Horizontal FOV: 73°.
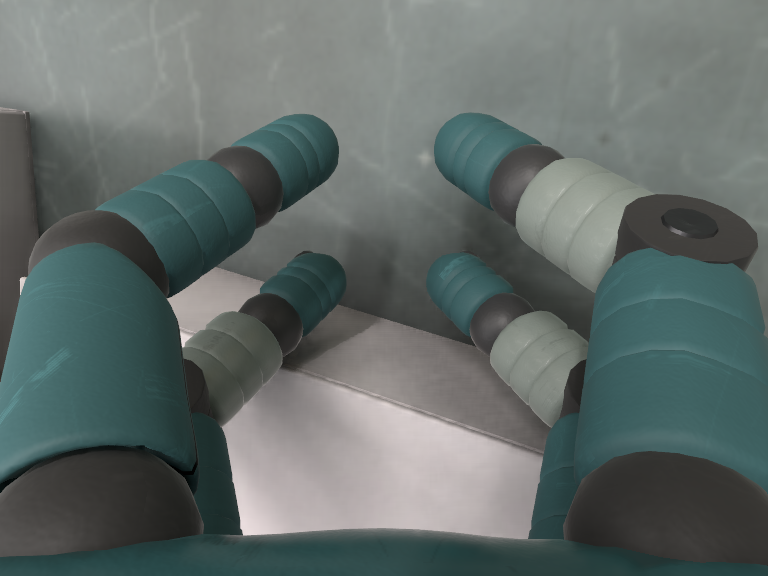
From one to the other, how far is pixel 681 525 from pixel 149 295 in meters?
0.063

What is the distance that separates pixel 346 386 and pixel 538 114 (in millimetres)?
88

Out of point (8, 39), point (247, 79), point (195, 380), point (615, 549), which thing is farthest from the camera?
point (8, 39)

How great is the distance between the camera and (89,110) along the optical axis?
7.13 inches

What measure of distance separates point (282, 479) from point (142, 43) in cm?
14.3

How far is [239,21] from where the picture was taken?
0.158m

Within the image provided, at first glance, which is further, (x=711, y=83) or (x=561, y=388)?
(x=711, y=83)

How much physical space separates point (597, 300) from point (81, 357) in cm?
6.5

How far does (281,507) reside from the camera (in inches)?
5.39

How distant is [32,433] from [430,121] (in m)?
0.127

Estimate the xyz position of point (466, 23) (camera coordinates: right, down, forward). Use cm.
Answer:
(2.2, -7.1, 14.0)

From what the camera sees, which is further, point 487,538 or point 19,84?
point 19,84

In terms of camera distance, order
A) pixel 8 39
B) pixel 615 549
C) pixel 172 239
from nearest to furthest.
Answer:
pixel 615 549 < pixel 172 239 < pixel 8 39

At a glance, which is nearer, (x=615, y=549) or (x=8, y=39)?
(x=615, y=549)

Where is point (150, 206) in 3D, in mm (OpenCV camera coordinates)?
(-36, -13, 80)

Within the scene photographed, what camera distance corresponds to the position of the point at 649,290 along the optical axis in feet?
0.209

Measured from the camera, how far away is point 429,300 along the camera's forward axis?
16.3 cm

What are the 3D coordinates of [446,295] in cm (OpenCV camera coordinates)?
(1.5, 0.2, 12.8)

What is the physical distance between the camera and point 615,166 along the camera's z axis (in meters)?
0.139

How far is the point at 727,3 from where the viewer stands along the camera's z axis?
0.123 meters

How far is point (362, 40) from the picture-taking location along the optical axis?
0.149 metres

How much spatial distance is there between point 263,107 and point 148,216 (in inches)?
3.76

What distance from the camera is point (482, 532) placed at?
0.121m
